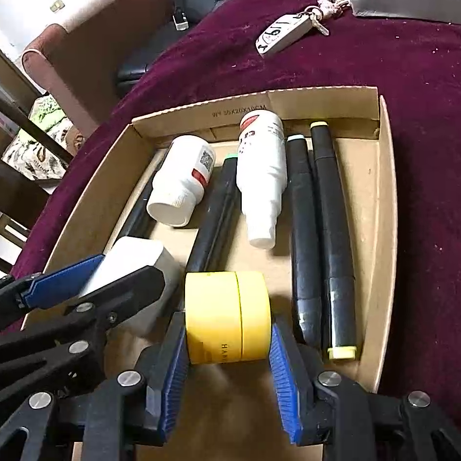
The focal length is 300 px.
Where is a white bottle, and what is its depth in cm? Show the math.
Position in the image: (181, 182)
Opposite edges: (160, 222), (203, 139)
Apparent size = √((203 − 160)² + (222 − 139)²) = 93 px
Actual size ≈ 6.1 cm
Depth = focal length × actual size ÷ apparent size = 300 × 6.1 ÷ 93 = 19.7 cm
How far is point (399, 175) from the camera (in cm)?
15.9
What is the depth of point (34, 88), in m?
2.367
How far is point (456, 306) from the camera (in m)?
0.114
